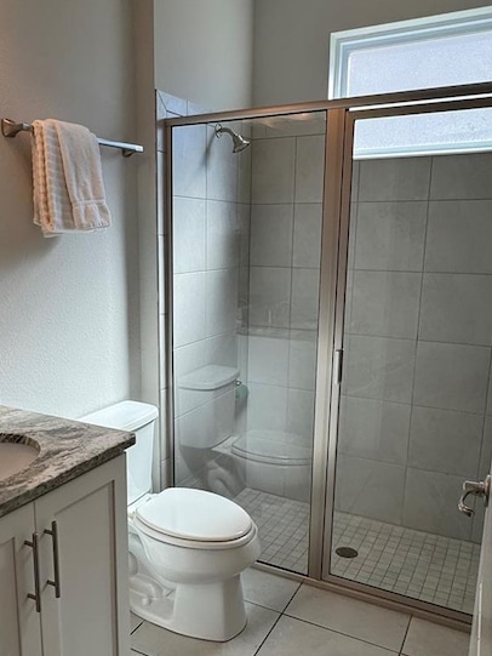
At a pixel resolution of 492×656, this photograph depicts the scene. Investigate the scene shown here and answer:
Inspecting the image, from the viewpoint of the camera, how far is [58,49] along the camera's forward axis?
1.91 m

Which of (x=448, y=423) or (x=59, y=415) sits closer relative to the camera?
(x=59, y=415)

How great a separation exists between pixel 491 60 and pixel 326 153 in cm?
100

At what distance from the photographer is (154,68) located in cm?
227

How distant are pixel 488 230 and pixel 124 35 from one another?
1686 mm

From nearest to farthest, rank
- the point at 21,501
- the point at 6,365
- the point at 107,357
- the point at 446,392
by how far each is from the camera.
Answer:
the point at 21,501
the point at 6,365
the point at 107,357
the point at 446,392

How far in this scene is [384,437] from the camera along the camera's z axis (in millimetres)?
2844

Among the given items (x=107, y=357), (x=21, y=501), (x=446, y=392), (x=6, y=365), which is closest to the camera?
(x=21, y=501)

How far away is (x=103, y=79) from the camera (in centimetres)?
212

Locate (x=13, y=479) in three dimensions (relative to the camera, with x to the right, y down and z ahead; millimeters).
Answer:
(-509, 332, 1201)

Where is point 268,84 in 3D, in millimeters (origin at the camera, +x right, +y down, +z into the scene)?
(108, -1240, 2986)

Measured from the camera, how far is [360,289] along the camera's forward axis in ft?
9.04

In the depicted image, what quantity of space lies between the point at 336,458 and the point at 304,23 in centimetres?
208

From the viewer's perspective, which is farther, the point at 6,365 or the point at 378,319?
the point at 378,319

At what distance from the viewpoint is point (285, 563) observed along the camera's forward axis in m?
2.48

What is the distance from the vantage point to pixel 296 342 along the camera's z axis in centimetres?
274

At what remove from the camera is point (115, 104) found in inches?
86.6

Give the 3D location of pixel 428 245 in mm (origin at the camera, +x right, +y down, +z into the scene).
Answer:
(812, -366, 2647)

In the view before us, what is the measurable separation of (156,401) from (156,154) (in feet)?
3.41

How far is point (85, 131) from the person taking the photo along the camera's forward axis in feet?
6.26

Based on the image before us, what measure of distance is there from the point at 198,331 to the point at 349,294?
0.73 metres

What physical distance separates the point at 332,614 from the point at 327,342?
1054 millimetres
